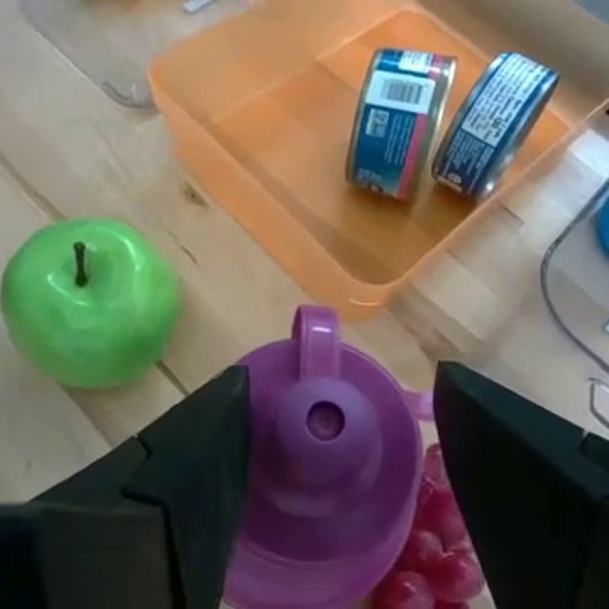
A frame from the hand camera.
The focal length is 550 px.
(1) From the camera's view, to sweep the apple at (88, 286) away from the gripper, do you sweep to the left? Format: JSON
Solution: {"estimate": "yes"}
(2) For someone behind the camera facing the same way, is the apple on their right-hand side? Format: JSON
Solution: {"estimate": "no"}
